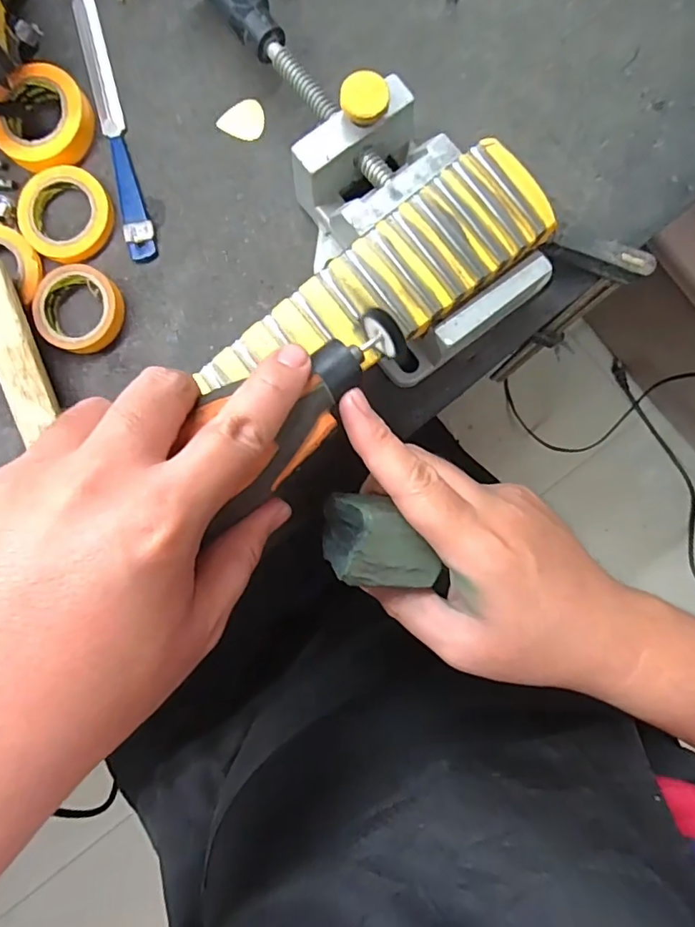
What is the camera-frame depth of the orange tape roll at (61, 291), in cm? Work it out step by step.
Edges: (31, 309), (125, 309)
Actual span parallel to the image plane ~ 5.8 cm
Span in pixels = 125 - 31 = 94 px
Focal length ~ 520 px
Depth = focal length * actual span / span in pixels = 520 * 5.8 / 94 = 32.1 cm
